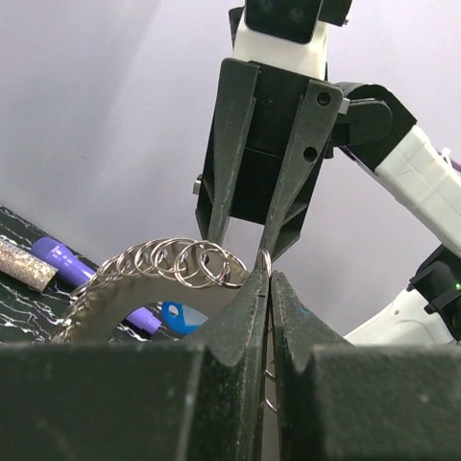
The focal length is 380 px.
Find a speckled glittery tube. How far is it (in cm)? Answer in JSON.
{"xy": [5, 256], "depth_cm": 52.5}
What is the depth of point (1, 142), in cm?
68.4
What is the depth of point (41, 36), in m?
0.637
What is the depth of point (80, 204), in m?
0.699
